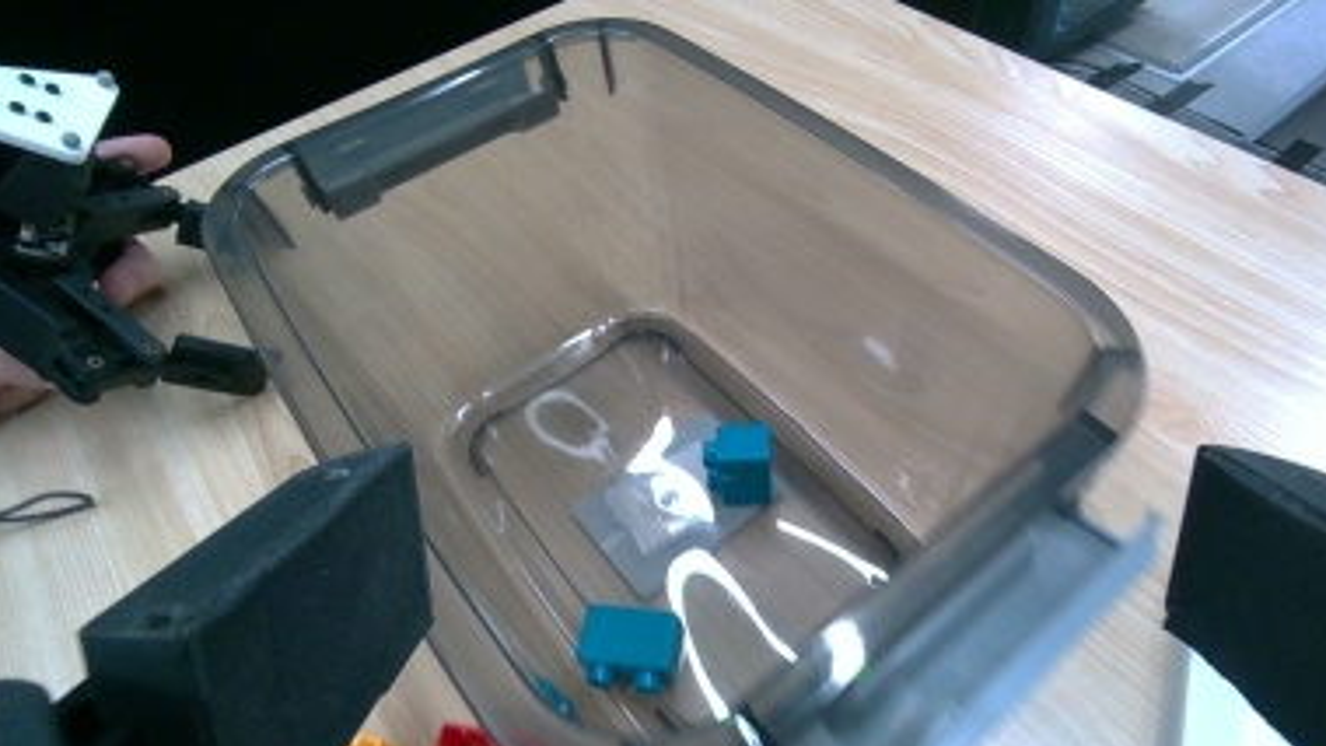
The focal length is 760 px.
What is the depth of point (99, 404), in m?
0.352
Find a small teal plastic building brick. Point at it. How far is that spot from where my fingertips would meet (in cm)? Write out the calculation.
Where the fingertips would meet: at (792, 464), depth ≈ 11.2 cm
Small teal plastic building brick: at (628, 649), depth ≈ 24.6 cm
Ahead = object depth − fingertip depth = 24.6 − 11.2 = 13.4 cm
Right of the fingertips ≈ -4.3 cm
Down from the fingertips ≈ 6.8 cm
Total distance = √(ahead² + right² + down²) = √(13.4² + (-4.3)² + 6.8²) = 15.6 cm
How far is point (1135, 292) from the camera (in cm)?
35.1
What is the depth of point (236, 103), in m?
0.699
